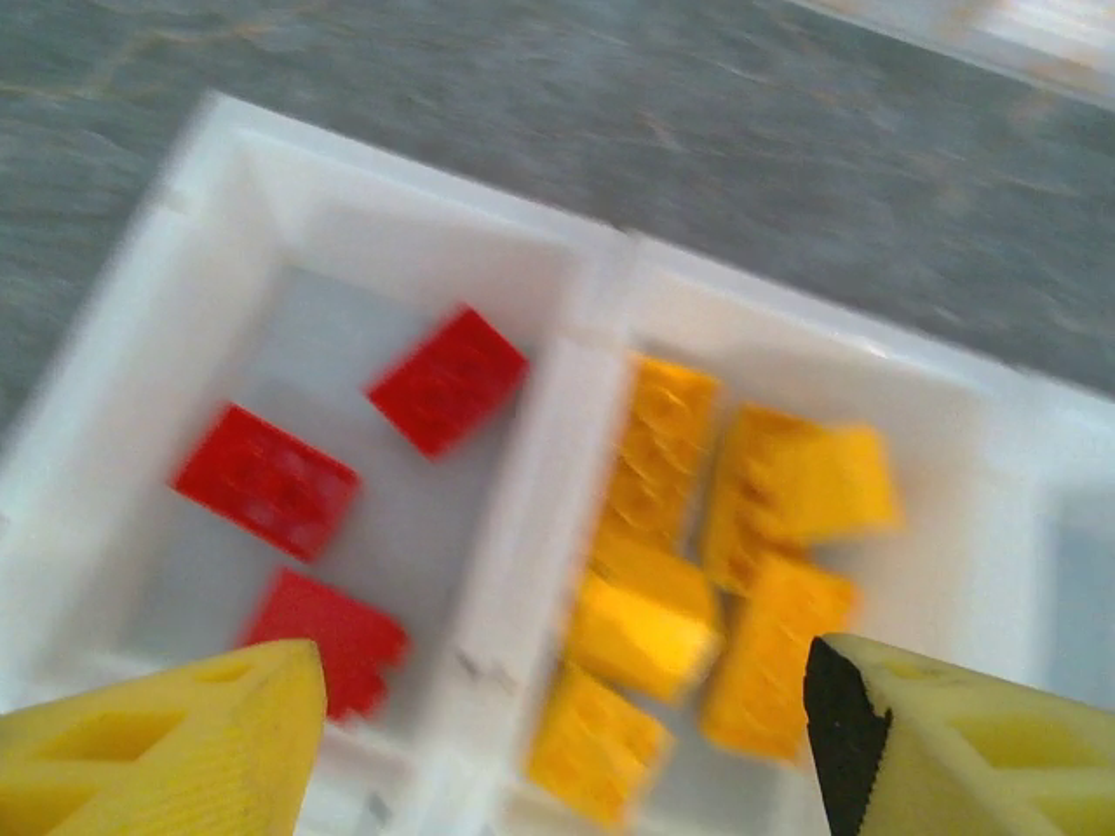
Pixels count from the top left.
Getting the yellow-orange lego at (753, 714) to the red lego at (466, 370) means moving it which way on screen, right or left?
left

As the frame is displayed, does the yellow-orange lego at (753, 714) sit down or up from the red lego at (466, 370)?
down

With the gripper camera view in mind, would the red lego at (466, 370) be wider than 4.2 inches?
no

